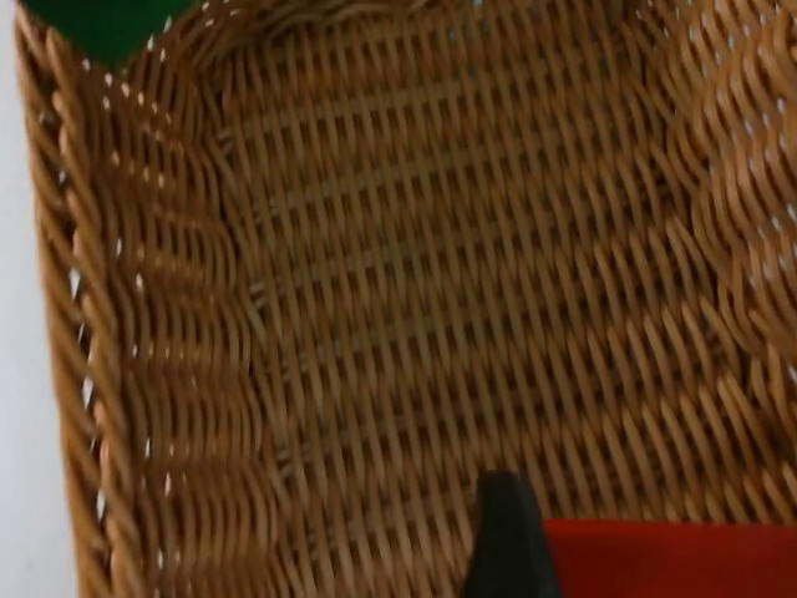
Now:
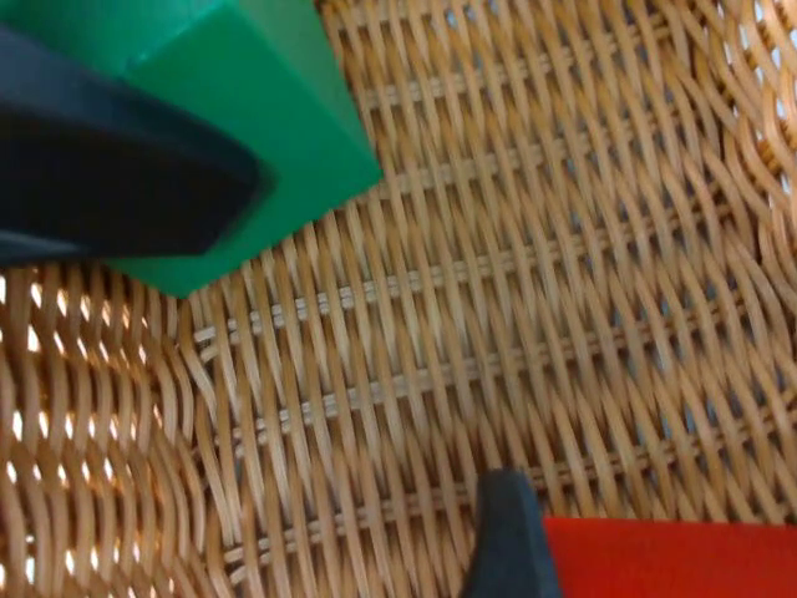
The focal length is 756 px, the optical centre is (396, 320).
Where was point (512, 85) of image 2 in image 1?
[500, 89]
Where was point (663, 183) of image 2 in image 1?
[616, 169]
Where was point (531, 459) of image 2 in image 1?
[511, 384]
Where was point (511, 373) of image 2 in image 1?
[496, 318]
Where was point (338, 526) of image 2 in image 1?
[362, 434]
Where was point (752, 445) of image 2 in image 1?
[680, 372]
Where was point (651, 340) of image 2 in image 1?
[605, 293]
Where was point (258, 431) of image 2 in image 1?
[300, 361]
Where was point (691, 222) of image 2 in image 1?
[637, 198]
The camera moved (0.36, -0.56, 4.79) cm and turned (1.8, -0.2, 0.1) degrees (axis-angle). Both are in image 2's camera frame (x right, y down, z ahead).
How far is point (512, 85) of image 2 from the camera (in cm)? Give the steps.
In image 1: (500, 89)
Lens distortion: small
Without the rotation = (500, 89) rotated by (-1.8, 0.2, -0.1) degrees = (501, 114)
Shift in y = 114 - 85 = 29 px
Pixels from centre = 114 - 320 = -206 px
Depth = (focal length × move down - pixels from centre × move ahead) / shift = (756 × (-0.56) - (-206) × 4.79) / 29 = (-423.36 - (-986.74)) / 29 = 563.38 / 29 = 19.4 cm
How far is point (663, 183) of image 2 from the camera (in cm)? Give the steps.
In image 1: (616, 169)
Lens distortion: small
Without the rotation = (616, 169) rotated by (-1.8, 0.2, -0.1) degrees = (617, 193)
Shift in x = 617 - 663 = -46 px
Pixels from centre = 617 - 396 = 221 px
Depth = (focal length × move right - pixels from centre × move ahead) / shift = (756 × 0.36 - 221 × 4.79) / (-46) = (272.16 - 1058.59) / (-46) = -786.43 / (-46) = 17.1 cm
